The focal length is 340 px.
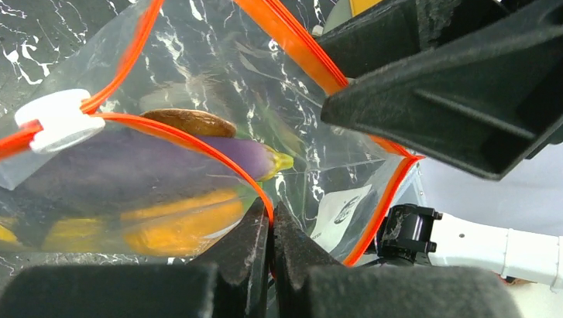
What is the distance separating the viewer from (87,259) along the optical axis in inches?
11.70

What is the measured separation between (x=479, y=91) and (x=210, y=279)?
0.12 meters

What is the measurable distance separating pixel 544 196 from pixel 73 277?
0.77 m

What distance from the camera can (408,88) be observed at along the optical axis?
0.406 feet

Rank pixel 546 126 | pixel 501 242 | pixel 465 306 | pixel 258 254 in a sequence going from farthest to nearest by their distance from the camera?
pixel 501 242 > pixel 546 126 > pixel 258 254 > pixel 465 306

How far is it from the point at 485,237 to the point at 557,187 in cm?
28.1

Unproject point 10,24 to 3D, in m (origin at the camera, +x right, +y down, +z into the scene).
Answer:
(-0.224, -0.111, 0.270)

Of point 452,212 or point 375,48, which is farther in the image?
point 452,212

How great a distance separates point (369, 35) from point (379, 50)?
0.01 m

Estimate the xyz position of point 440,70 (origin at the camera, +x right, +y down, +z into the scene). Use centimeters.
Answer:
(5.6, -3.1, 11.9)

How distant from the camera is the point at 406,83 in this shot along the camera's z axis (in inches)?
4.81

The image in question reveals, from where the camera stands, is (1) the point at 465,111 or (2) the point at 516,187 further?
(2) the point at 516,187

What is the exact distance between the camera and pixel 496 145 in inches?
5.36

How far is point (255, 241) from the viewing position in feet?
0.31

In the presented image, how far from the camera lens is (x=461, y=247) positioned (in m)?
0.44

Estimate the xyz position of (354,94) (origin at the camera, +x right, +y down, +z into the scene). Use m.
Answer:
(0.027, -0.024, 0.127)

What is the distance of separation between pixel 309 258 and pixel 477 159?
97 millimetres

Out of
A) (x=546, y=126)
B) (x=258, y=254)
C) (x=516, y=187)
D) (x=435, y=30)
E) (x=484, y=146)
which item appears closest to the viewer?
(x=258, y=254)

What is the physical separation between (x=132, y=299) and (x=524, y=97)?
5.58 inches

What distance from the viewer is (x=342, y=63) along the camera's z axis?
0.17m

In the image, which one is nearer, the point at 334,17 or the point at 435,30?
the point at 435,30

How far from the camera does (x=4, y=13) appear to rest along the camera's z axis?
267 millimetres

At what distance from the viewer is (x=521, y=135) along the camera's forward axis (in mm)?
125
